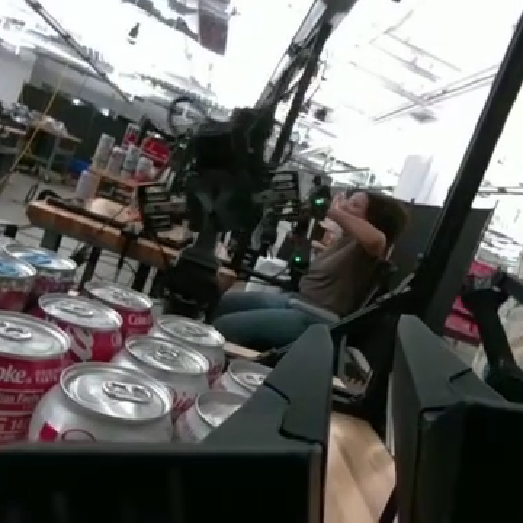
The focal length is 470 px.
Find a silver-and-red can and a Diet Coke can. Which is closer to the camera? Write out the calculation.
Silver-and-red can: at (106, 406), depth ≈ 21.3 cm
Diet Coke can: at (217, 404), depth ≈ 26.2 cm
Depths: 21.3 < 26.2
Closer: silver-and-red can
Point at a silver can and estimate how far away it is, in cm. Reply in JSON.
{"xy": [159, 356], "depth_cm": 29.3}
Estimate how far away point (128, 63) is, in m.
5.062
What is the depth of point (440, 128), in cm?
484.4
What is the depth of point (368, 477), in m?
0.611
